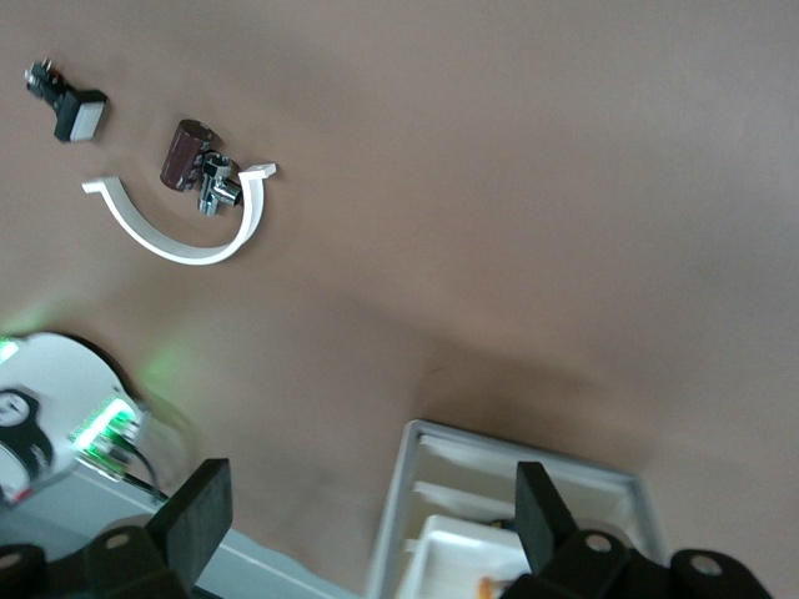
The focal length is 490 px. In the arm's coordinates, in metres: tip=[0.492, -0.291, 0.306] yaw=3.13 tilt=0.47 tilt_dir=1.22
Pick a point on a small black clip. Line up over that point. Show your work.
Small black clip: pixel (70, 104)
Spot straight below the gripper: (449, 197)
Error right in the picture ≈ -0.329 m
Error up in the picture ≈ 0.081 m
Picture right, in the arm's axes = (cos(yaw), sin(yaw)) = (cos(3.13), sin(3.13)) = (-1.000, 0.012)
Picture up, in the arm's axes = (-sin(yaw), cos(yaw)) = (-0.012, -1.000)
Move = error right × picture right + error up × picture up = -0.329 × (-1.000, 0.012) + 0.081 × (-0.012, -1.000) = (0.328, -0.085) m
Goal = tip + move = (0.492, -0.291) + (0.328, -0.085) = (0.820, -0.376) m
Distance to move = √(0.328² + (-0.085)²) = 0.339 m
Lined up before moving (within 0.02 m)? 0.339 ≥ 0.02, so no
